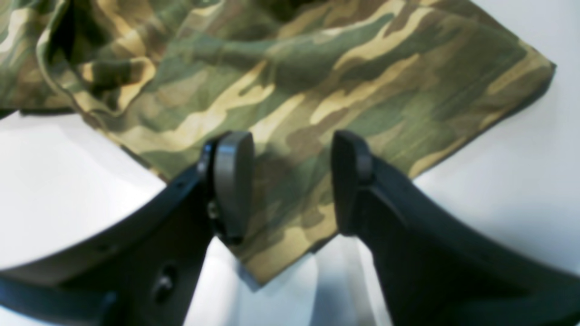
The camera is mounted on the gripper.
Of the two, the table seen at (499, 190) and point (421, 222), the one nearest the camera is point (421, 222).
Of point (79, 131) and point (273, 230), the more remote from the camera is point (79, 131).
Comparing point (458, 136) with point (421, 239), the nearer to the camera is point (421, 239).
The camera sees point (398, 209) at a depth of seven centimetres.
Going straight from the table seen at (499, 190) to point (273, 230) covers twelve centimetres.
